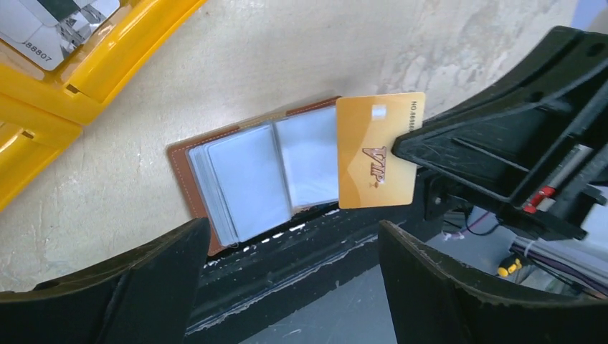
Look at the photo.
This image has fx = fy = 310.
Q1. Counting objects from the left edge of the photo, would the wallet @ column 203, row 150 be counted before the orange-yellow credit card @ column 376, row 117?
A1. yes

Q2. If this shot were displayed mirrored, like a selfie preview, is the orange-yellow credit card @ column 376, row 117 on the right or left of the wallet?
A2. left

